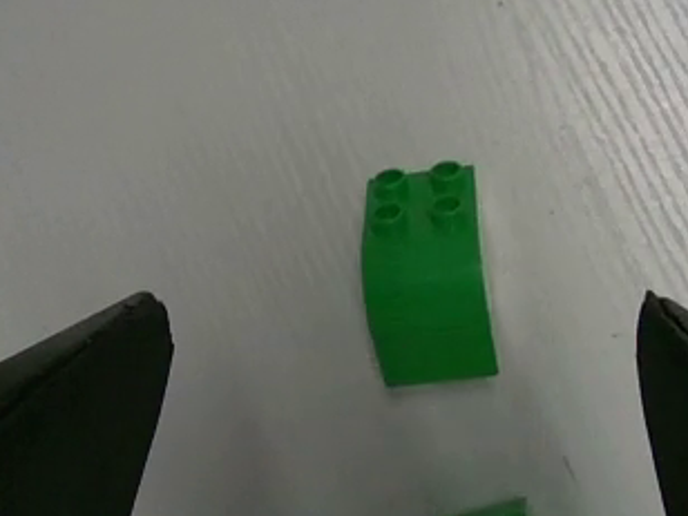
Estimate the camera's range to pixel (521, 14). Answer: Approx. 259 millimetres
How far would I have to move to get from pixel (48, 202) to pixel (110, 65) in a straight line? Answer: Approx. 48 millimetres
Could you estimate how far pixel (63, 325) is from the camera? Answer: Approx. 290 millimetres
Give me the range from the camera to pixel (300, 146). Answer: Approx. 274 millimetres
